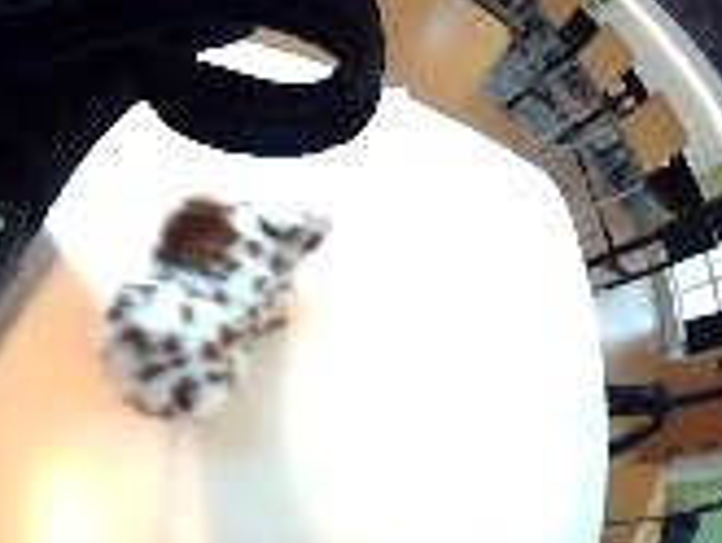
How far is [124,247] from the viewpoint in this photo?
0.637 ft

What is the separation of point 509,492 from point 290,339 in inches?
10.30

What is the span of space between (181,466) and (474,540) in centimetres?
26.1

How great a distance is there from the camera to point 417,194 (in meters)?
0.371

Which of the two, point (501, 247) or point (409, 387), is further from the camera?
point (501, 247)

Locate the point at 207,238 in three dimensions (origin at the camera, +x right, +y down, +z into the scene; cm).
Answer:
(-7.5, -1.8, 15.4)

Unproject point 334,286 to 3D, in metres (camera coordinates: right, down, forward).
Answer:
(-0.021, 0.012, 0.274)

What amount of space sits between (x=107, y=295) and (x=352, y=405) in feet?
0.631

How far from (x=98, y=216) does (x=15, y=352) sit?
0.381ft

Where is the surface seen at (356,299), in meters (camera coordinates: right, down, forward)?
(-0.003, 0.023, 0.276)

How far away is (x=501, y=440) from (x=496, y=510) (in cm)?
6.7

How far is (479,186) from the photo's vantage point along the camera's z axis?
0.438 meters

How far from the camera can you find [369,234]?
0.315 metres

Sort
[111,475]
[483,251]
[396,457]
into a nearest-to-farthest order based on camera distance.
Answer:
[111,475] < [396,457] < [483,251]

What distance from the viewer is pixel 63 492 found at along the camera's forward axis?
113 mm

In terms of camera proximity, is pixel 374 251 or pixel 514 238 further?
pixel 514 238

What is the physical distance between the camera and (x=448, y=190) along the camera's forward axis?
1.314 feet

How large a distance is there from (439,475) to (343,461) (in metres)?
0.091

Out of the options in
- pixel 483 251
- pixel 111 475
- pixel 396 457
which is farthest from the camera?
pixel 483 251

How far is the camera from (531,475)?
0.965ft

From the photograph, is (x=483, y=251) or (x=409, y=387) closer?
(x=409, y=387)

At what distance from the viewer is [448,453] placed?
25.4cm

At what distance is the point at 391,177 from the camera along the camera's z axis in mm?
368
